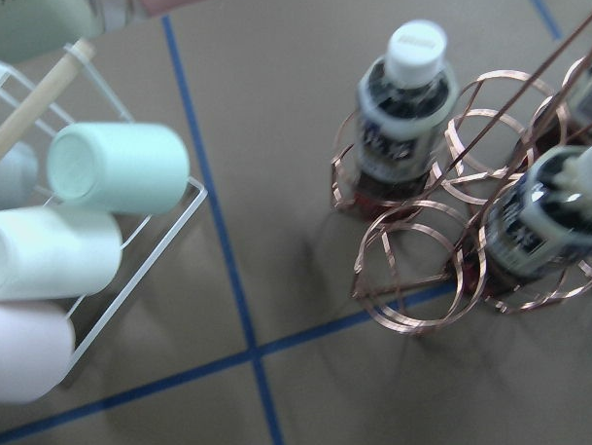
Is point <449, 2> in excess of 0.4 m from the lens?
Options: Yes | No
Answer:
Yes
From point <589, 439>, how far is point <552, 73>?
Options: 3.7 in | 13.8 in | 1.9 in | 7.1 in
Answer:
13.8 in
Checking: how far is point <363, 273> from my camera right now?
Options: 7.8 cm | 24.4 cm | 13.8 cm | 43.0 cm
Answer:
43.0 cm
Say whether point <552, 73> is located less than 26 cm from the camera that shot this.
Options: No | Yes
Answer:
No
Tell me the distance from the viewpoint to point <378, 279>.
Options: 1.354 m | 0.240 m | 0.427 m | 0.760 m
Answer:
0.427 m
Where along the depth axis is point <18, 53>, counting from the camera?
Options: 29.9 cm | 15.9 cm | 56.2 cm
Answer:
56.2 cm
